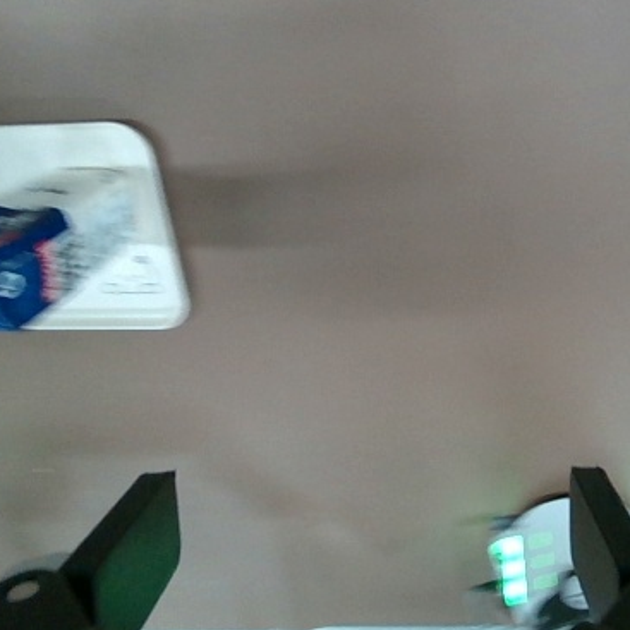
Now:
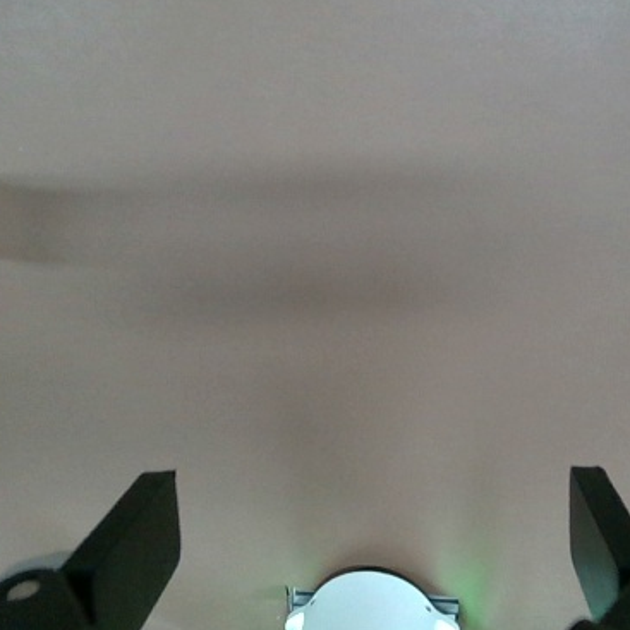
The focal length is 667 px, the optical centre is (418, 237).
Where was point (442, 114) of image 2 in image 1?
out of view
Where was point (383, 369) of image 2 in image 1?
[586, 321]
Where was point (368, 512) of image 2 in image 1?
[568, 446]
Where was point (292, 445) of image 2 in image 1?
[495, 394]
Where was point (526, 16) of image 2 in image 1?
out of view
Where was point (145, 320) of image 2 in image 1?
[346, 292]
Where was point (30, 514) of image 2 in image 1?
[245, 467]
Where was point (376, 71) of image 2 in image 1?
[586, 28]
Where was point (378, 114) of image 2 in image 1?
[587, 73]
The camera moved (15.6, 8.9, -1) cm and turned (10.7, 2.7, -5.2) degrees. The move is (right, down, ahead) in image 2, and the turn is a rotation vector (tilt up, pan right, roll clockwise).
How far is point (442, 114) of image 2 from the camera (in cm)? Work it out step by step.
Match in image 1: out of view, so can't triangulate
Estimated depth: about 58.0 cm
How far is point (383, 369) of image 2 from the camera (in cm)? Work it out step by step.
Match in image 1: (586, 321)
Lens distortion: small
Corrected for the turn = (586, 321) rotated by (-10.7, -2.7, 5.2) degrees = (545, 465)
Disparity in x = 545 - 383 = 162 px
Pixels from centre = 545 - 418 = 127 px
Depth = (focal length * move right - pixels from centre * move ahead) / disparity = (667 * 15.6 - 127 * (-1)) / 162 = (10405.2 - (-127)) / 162 = 10532.2 / 162 = 65.0 cm
